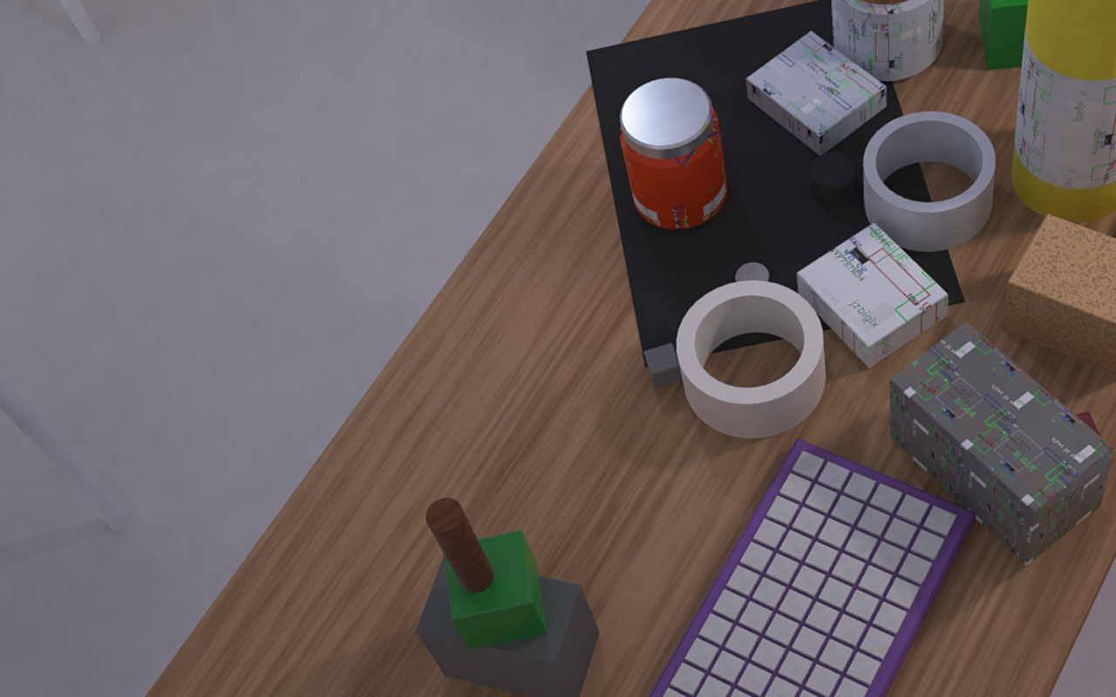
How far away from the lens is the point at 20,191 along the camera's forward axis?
2.675 metres

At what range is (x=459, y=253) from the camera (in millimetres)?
2442

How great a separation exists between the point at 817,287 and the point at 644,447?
169 mm

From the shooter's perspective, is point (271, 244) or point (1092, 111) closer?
point (1092, 111)

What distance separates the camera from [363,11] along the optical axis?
108.71 inches

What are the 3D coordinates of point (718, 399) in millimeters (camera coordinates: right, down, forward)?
(109, 35, 1087)

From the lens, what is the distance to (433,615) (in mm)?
1006

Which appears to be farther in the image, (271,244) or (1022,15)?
(271,244)

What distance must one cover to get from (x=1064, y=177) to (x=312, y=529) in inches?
23.22

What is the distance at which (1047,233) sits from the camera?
1.099m

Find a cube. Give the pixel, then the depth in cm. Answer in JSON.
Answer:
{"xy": [503, 598], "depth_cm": 94.9}

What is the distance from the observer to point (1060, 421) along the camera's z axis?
1001 mm

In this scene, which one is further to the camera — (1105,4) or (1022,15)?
(1022,15)

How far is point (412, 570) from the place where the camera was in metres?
1.114

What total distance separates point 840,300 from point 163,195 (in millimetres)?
1715

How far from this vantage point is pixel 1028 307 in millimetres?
1093

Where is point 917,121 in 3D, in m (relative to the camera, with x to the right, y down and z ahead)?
(0.266, -0.168, 1.185)

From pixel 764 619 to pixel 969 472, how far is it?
16.1 centimetres
